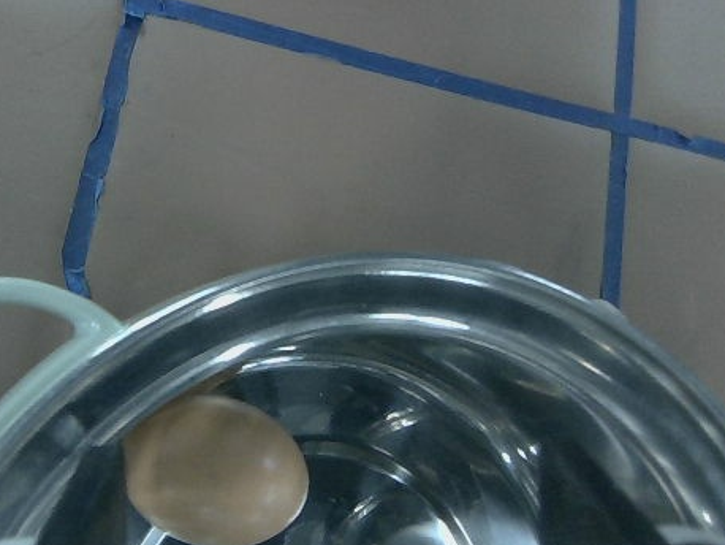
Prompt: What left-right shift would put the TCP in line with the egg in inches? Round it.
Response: 1 inch to the left.

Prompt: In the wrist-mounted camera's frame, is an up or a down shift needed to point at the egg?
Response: Down.

